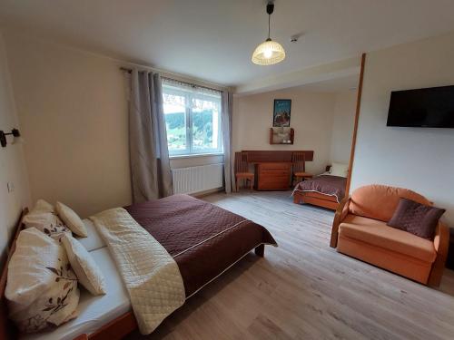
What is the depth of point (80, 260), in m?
1.159
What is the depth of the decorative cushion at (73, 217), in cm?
172.6
